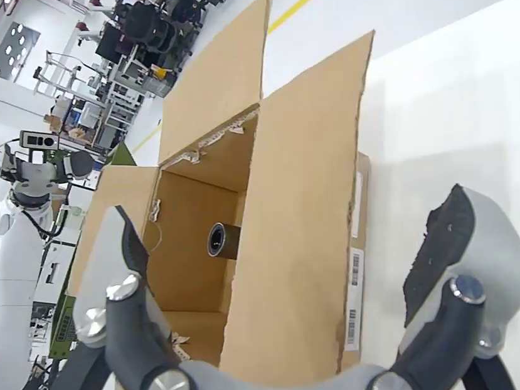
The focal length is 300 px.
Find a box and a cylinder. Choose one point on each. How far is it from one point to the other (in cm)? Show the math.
Box: at (304, 185), depth ≈ 17.5 cm
Cylinder: at (218, 241), depth ≈ 45.4 cm
Gap in the image plane ≈ 14.2 cm
Depth gap = 45.4 - 17.5 = 27.9 cm
Distance = √(gap in the image plane² + depth gap²) = √(14.2² + 27.9²) = 31.3 cm
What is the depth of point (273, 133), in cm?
21.5
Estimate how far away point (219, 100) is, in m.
0.324
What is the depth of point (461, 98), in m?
0.287
